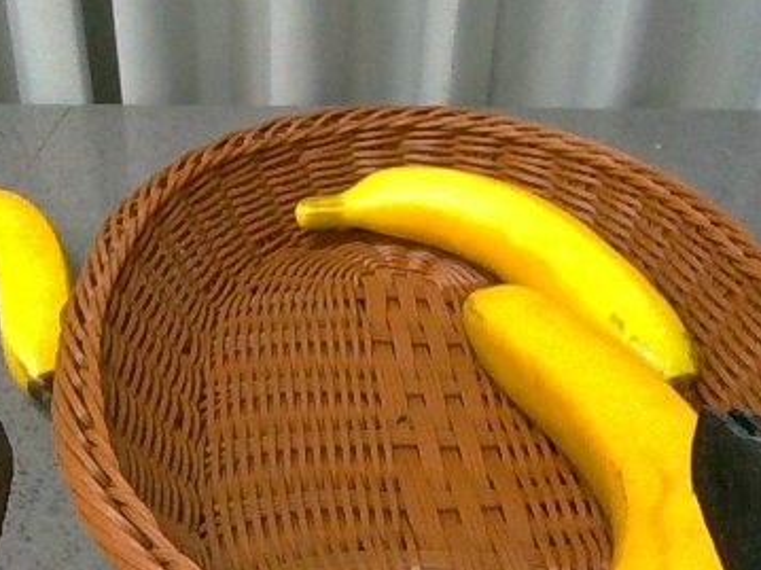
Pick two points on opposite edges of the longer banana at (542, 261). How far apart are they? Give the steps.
Real size ≈ 15.8 cm
Opposite edges: (356, 184), (679, 318)
Size in the image = √((679 − 356)² + (318 − 184)²) = 350 px
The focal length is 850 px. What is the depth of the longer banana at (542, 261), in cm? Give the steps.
Distance = focal length × real size / size in the image = 850 × 15.8 / 350 = 38.4 cm
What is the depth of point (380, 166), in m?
0.436
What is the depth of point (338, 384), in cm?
33.6
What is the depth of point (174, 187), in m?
0.371
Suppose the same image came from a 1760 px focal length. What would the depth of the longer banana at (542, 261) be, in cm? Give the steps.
Distance = focal length × real size / size in the image = 1760 × 15.8 / 350 = 79.5 cm
